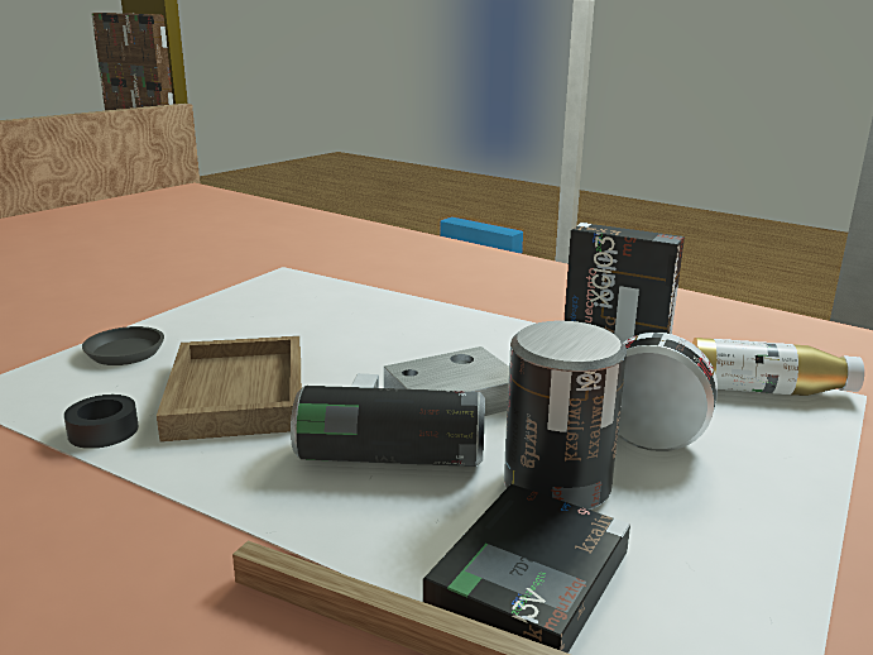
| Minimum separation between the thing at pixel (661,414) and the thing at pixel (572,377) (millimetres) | 34 mm |
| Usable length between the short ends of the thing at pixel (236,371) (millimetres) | 121 mm |
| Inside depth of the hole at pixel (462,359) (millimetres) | 6 mm |
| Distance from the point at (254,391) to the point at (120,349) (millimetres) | 173 mm |
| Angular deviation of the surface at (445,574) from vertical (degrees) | 90 degrees |
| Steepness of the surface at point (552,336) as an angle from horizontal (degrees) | 0 degrees |
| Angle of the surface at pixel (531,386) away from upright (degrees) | 0 degrees |
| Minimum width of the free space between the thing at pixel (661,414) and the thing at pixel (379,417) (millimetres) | 86 mm |
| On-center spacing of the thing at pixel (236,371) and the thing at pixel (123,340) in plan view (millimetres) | 150 mm |
